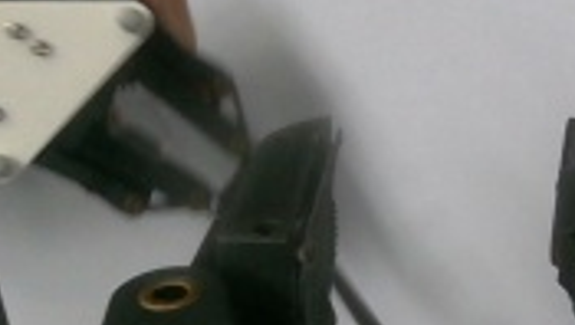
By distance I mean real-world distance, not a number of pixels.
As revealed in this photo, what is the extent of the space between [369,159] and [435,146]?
0.032m

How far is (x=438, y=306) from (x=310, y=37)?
0.172 m

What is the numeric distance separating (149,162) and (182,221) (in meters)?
0.098

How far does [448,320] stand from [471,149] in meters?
0.084

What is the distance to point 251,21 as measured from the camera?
0.417m

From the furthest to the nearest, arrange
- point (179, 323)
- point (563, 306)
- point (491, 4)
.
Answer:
point (491, 4), point (563, 306), point (179, 323)

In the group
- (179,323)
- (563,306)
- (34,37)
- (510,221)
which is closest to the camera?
(179,323)

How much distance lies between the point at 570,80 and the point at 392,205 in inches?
4.18

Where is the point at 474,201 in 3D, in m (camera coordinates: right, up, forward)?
(0.084, -0.018, 0.314)

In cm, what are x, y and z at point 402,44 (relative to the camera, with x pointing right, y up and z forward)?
(6.2, 6.3, 37.5)

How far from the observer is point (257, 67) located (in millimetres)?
396

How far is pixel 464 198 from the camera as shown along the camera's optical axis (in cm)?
31.6

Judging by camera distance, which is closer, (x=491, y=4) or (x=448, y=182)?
(x=448, y=182)

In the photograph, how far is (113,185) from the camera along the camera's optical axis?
260 millimetres

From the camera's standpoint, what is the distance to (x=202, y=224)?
350 mm

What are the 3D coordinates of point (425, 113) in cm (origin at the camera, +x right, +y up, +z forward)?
(6.9, 2.4, 34.7)

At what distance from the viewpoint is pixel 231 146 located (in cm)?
26.6

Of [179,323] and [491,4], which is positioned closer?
[179,323]

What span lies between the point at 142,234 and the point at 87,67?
174 millimetres

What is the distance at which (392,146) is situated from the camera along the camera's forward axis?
34.3 cm

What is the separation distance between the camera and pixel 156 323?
0.224 ft

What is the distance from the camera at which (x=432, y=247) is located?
309mm
